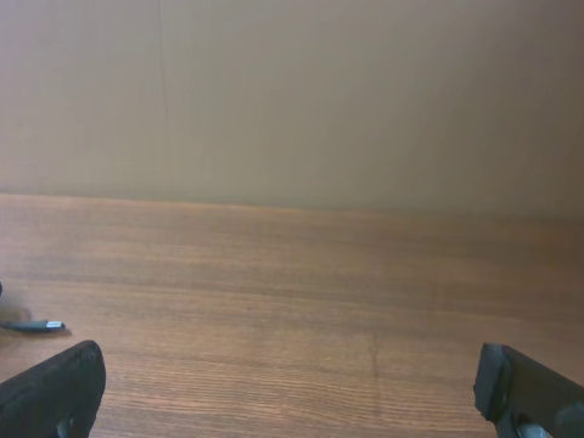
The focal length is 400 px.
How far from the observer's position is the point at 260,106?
59.0 centimetres

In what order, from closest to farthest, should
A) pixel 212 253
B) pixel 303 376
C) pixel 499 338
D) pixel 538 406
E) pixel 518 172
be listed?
1. pixel 538 406
2. pixel 303 376
3. pixel 499 338
4. pixel 212 253
5. pixel 518 172

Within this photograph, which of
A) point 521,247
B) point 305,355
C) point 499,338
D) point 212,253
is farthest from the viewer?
point 521,247

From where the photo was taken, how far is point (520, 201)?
0.632 meters

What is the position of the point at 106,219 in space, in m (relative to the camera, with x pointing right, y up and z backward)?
(-0.271, -0.001, -0.579)

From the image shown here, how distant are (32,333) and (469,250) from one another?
51.4cm

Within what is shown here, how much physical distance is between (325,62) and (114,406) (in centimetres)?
48.5

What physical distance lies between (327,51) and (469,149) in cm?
26.0

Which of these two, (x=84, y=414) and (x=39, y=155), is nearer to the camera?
(x=84, y=414)

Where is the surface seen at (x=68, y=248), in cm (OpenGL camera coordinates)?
(-28.5, -3.8, -50.4)

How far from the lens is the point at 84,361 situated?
0.280ft

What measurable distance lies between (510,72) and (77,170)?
2.236 ft

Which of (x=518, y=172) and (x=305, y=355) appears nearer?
(x=305, y=355)

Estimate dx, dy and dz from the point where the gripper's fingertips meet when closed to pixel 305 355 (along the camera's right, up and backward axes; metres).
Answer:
(0.012, -0.087, -0.256)

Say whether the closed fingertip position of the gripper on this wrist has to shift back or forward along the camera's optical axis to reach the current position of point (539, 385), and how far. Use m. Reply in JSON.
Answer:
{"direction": "back", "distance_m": 0.022}

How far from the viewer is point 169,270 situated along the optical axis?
465mm

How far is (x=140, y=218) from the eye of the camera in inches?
23.10

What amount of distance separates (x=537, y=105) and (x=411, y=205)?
0.755 feet

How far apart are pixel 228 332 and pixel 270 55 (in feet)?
1.276

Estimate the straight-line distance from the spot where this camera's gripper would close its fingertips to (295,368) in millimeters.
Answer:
259

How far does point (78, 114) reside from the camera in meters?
0.608

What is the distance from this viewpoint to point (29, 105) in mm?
605

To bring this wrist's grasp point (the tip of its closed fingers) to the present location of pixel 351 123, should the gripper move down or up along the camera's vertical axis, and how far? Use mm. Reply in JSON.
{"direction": "up", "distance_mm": 179}

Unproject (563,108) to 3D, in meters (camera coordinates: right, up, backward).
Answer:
(0.400, 0.162, -0.569)

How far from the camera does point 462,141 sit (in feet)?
1.960

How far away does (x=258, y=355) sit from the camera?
349 millimetres

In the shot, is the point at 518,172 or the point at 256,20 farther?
the point at 518,172
